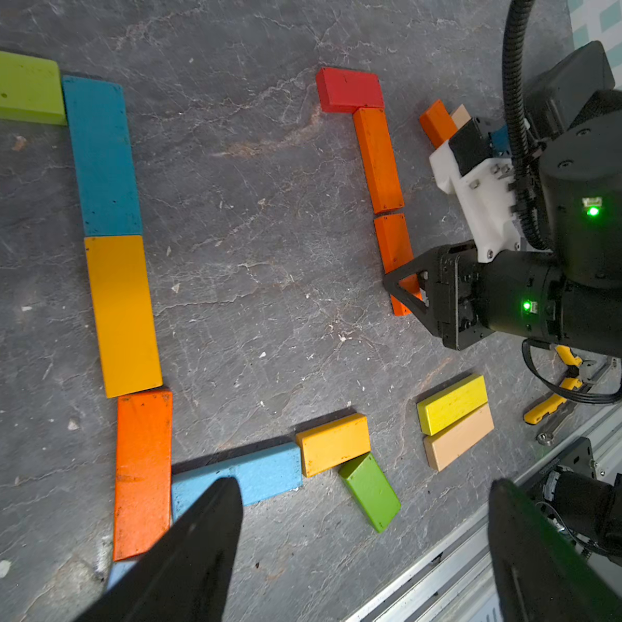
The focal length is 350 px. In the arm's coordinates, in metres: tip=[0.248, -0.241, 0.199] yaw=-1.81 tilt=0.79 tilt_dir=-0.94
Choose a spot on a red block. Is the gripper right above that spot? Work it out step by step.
Red block: pixel (348, 88)
Going straight down, the gripper lands at: (220, 403)
Error right in the picture ≈ 0.093 m
Error up in the picture ≈ 0.250 m
Picture right, in the arm's axes = (cos(yaw), sin(yaw)) = (cos(-1.81), sin(-1.81)) = (-0.237, -0.972)
Picture up, in the arm's axes = (-sin(yaw), cos(yaw)) = (0.972, -0.237)
Move = error right × picture right + error up × picture up = 0.093 × (-0.237, -0.972) + 0.250 × (0.972, -0.237) = (0.221, -0.150) m
Goal = tip + move = (0.248, -0.241) + (0.221, -0.150) = (0.469, -0.391) m
Length of the move = √(0.221² + (-0.150)²) = 0.267 m
Lined up (within 0.02 m)? 0.267 ≥ 0.02, so no
